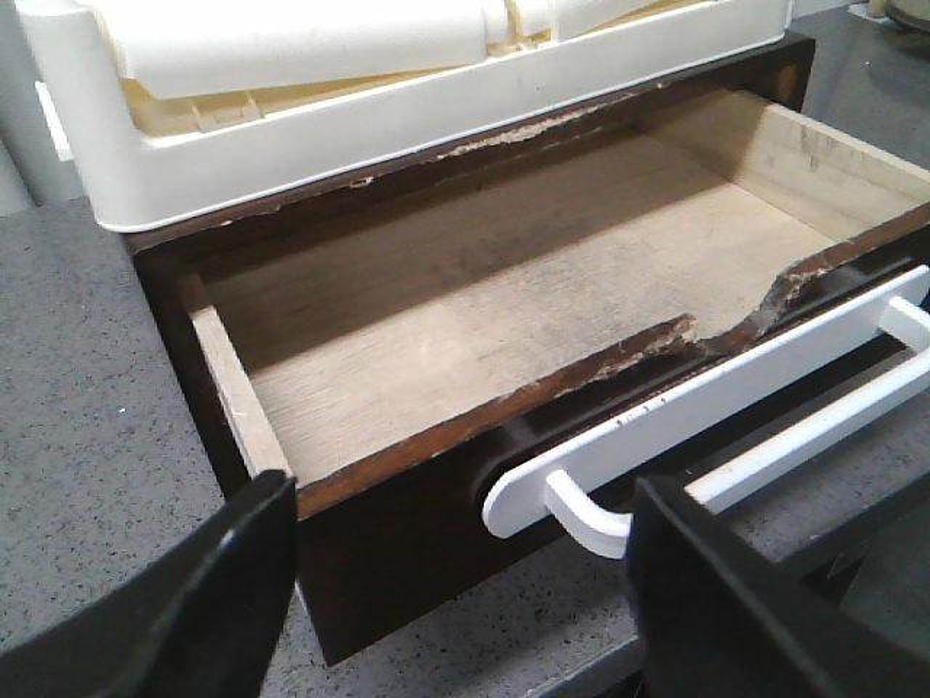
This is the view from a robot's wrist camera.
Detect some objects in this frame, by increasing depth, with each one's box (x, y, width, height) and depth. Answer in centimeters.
- white plastic handle: [482, 266, 448, 292], 21.2 cm
- white roll: [86, 0, 424, 99], 22.3 cm
- white plastic tray: [16, 0, 776, 233], 23.3 cm
- brown wooden drawer box: [129, 36, 801, 626], 32.6 cm

